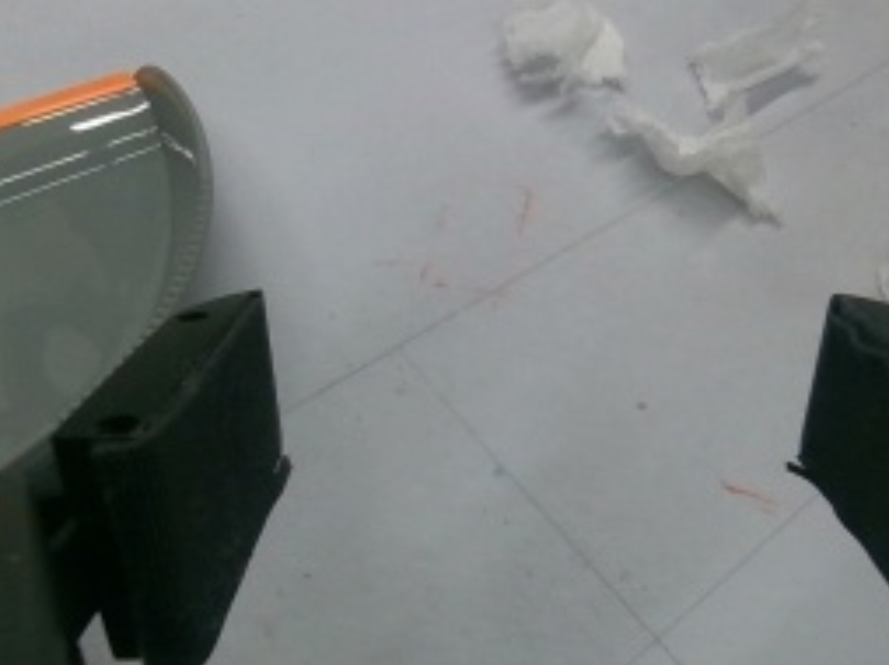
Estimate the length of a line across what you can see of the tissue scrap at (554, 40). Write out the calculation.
Actual size ≈ 4.2 cm
Endpoints: (505, 40), (621, 40)
Apparent size = 621 - 505 = 116 px
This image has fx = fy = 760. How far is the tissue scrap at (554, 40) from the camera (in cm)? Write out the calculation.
Distance = focal length * actual size / apparent size = 760 * 4.2 / 116 = 27.5 cm
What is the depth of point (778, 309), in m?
0.21
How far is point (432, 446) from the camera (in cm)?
17.8
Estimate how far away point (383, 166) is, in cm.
22.8
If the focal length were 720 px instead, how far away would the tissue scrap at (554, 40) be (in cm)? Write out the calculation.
Distance = focal length * actual size / apparent size = 720 * 4.2 / 116 = 26.1 cm
